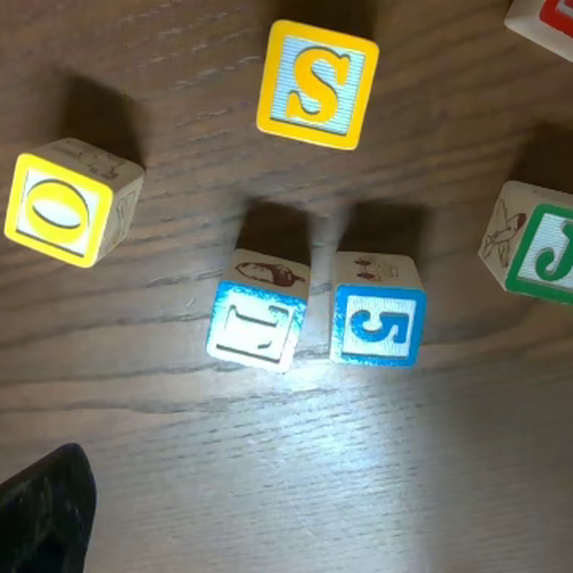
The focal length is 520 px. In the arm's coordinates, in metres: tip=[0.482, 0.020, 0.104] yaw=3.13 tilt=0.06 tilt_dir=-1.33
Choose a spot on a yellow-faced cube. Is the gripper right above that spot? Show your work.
Yellow-faced cube: pixel (75, 191)
Spot straight below the gripper: (325, 271)
Offset right in the picture: about -0.075 m
Offset up in the picture: about 0.036 m
Picture right, in the arm's axes = (cos(yaw), sin(yaw)) = (cos(3.13), sin(3.13)) = (-1.000, 0.012)
Picture up, in the arm's axes = (-sin(yaw), cos(yaw)) = (-0.012, -1.000)
Move = offset right * picture right + offset up * picture up = -0.075 * (-1.000, 0.012) + 0.036 * (-0.012, -1.000) = (0.075, -0.037) m
New position = tip + move = (0.482, 0.020) + (0.075, -0.037) = (0.557, -0.017) m
Length of the move = sqrt(0.075^2 + (-0.037)^2) = 0.084 m
Lined up (within 0.02 m)? 0.084 >= 0.02, so no
